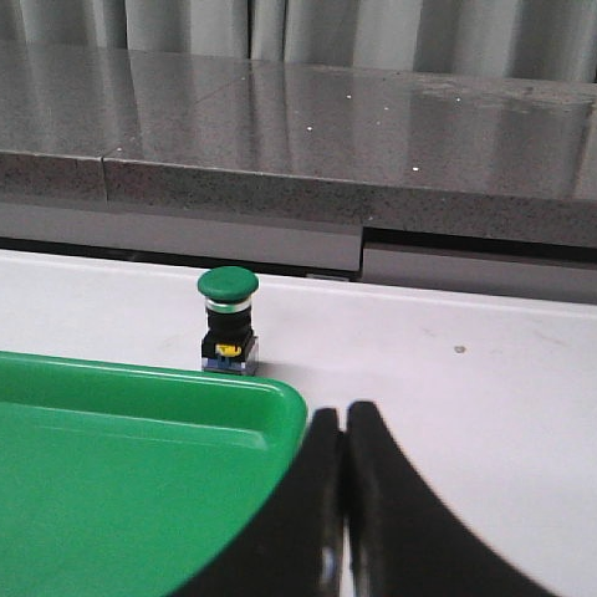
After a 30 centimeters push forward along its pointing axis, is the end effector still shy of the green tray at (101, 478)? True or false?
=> False.
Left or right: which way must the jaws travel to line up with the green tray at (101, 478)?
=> Left.
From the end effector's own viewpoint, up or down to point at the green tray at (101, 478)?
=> Down.
